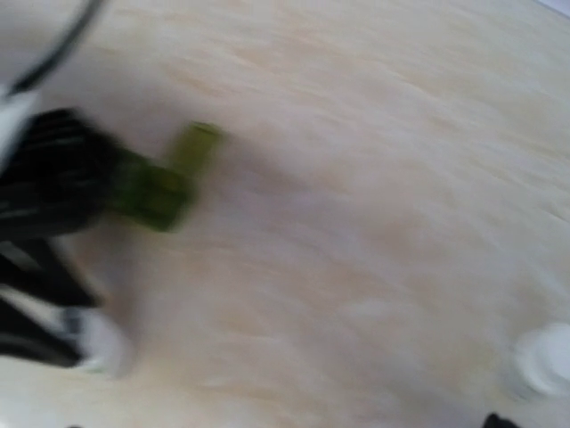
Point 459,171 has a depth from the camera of 32.0cm.
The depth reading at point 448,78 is 36.8cm.
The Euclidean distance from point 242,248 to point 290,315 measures 5.3cm.
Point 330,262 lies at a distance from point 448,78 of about 20.2cm.
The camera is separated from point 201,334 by 26.2cm.
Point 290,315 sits 26.8cm from the camera.
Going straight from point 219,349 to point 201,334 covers 1.4cm.
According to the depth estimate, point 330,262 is 28.5cm from the camera.
